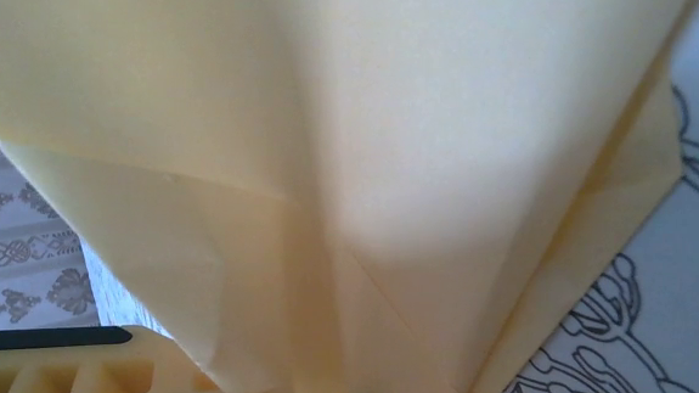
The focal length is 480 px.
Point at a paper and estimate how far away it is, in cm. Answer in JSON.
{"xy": [326, 162], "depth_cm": 6.4}
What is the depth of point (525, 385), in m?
0.063
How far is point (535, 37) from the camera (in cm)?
4.4
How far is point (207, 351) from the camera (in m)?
0.077
